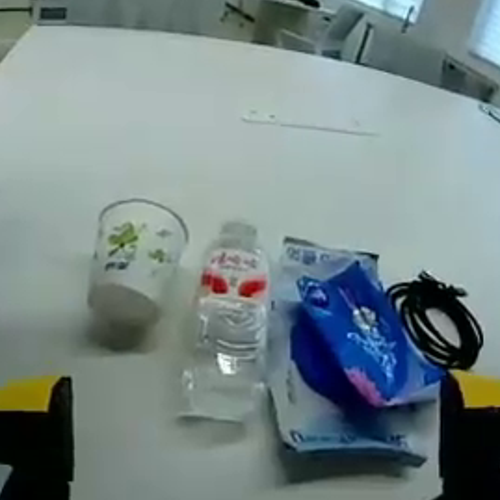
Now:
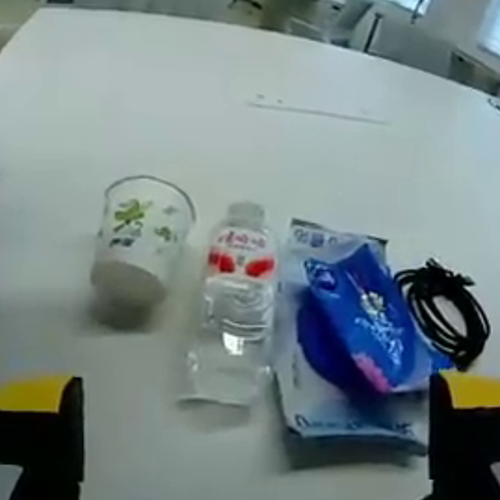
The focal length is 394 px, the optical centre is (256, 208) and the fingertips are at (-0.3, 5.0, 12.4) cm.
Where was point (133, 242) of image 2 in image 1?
[128, 265]
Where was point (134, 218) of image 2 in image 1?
[128, 241]
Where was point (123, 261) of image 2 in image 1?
[119, 283]
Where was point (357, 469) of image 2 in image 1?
[352, 481]
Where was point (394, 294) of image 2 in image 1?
[387, 308]
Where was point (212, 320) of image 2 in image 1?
[207, 340]
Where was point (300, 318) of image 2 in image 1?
[293, 335]
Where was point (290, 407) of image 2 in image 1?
[285, 423]
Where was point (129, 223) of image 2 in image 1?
[123, 247]
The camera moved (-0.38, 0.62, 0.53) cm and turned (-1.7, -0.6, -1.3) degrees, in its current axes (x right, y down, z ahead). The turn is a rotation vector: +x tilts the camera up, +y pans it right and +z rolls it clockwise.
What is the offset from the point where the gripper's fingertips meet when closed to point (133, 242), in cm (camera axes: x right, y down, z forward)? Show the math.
In image 1: (128, 265)
Lens distortion: small
Without the rotation = (128, 265) rotated by (1.7, 0.6, 1.3) degrees = (132, 250)
Shift in y = 250 - 242 = 8 px, too small to triangulate
Estimated depth ≈ 24.2 cm
Right of the camera ≈ -7.9 cm
Down from the camera ≈ 2.1 cm
From the fingertips = (right, down, depth) - fingertips = (-7.9, 2.1, 24.2) - (-0.3, 5.0, 12.4) = (-7.6, -2.9, 11.8) cm
Between the fingers? no
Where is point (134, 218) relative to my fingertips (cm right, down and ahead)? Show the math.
In image 1: (128, 241)
Lens distortion: small
Without the rotation = (128, 241) rotated by (1.7, 0.6, 1.3) degrees = (132, 226)
Shift in y = 226 - 218 = 8 px, too small to triangulate
Estimated depth ≈ 25.4 cm
Right of the camera ≈ -8.2 cm
Down from the camera ≈ 0.6 cm
From the fingertips = (right, down, depth) - fingertips = (-8.2, 0.6, 25.4) - (-0.3, 5.0, 12.4) = (-7.9, -4.4, 13.0) cm
Between the fingers? no
